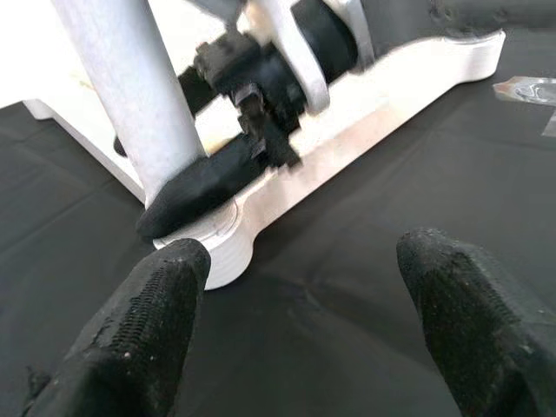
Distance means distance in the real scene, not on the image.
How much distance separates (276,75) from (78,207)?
26.4cm

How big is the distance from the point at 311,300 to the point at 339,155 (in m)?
0.127

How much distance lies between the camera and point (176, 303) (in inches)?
2.95

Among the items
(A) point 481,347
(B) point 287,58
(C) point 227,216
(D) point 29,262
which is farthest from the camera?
(D) point 29,262

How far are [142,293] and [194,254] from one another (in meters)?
0.023

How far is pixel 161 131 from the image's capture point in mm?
186

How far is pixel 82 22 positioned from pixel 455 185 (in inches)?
10.35

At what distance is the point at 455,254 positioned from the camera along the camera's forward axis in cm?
7.7

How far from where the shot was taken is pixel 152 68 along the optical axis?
17.7 cm

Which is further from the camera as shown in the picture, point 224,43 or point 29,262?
point 29,262

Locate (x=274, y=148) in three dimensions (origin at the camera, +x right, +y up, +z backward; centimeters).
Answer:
(-0.2, 2.9, -16.9)

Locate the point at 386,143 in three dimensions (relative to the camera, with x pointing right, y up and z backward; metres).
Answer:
(0.100, 0.061, -0.331)

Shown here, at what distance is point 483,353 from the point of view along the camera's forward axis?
6.4 centimetres

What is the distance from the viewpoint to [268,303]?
22.7 centimetres

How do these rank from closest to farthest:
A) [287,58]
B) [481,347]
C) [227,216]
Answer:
[481,347]
[287,58]
[227,216]

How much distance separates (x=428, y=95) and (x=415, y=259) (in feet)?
0.994

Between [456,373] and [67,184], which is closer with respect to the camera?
[456,373]

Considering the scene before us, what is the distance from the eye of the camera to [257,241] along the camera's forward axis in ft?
0.874

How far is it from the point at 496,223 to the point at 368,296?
105mm

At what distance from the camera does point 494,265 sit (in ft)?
0.234

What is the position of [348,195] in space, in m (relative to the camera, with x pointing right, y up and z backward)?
(0.056, 0.011, -0.288)

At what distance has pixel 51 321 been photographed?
9.52 inches

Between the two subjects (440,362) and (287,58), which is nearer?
(440,362)
